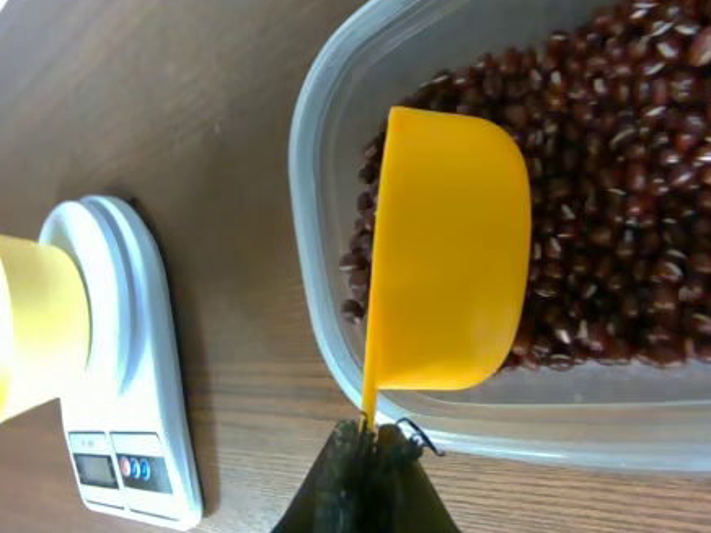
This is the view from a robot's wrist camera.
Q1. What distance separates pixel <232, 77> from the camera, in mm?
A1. 296 millimeters

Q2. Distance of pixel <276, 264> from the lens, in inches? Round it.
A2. 11 inches

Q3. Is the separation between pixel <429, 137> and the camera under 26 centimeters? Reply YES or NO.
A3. YES

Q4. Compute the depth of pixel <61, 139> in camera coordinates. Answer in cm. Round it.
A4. 46 centimeters

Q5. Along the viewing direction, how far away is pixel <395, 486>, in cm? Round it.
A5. 7 centimeters

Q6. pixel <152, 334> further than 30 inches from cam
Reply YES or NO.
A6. NO

